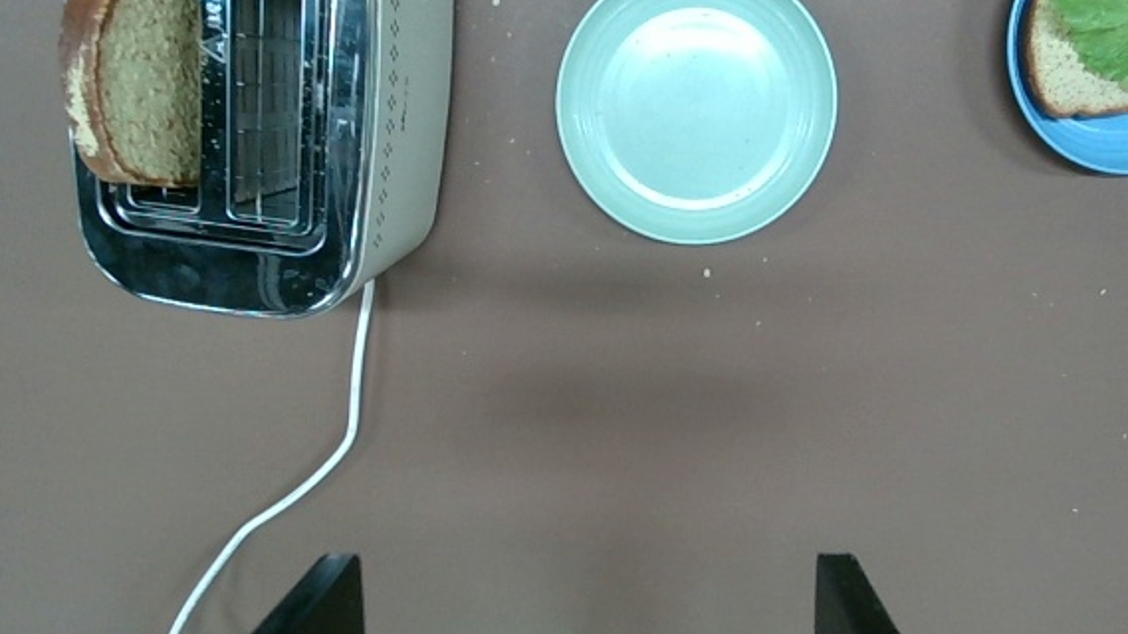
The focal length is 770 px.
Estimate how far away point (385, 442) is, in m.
0.634
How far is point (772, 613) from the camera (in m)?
0.674
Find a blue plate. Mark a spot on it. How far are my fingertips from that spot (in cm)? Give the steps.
Where the fingertips would meet: pixel (592, 569), depth ≈ 16.4 cm
Blue plate: pixel (698, 82), depth ≈ 55.9 cm
Ahead = object depth - fingertip depth = 55.9 - 16.4 = 39.5 cm
Right of the fingertips ≈ 5.2 cm
Down from the fingertips ≈ -20.6 cm
Total distance = sqrt(ahead^2 + right^2 + down^2) = sqrt(39.5^2 + 5.2^2 + (-20.6)^2) = 44.9 cm
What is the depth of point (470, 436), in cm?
63.3
